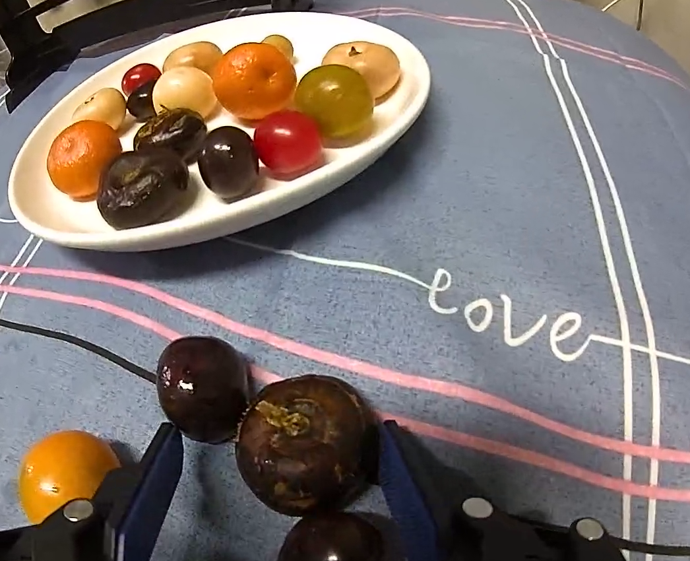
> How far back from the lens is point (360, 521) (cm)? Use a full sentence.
From the viewpoint of this photo, point (360, 521) is 9.3 cm away.
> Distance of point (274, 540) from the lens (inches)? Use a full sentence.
From the viewpoint of this photo, point (274, 540) is 4.1 in away.
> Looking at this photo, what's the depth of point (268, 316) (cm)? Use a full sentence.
The distance between the lens and point (268, 316) is 14.8 cm.
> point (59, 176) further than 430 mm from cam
no
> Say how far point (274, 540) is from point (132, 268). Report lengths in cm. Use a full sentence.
The 3D distance between point (274, 540) and point (132, 268) comes to 13.3 cm.
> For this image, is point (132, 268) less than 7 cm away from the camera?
no
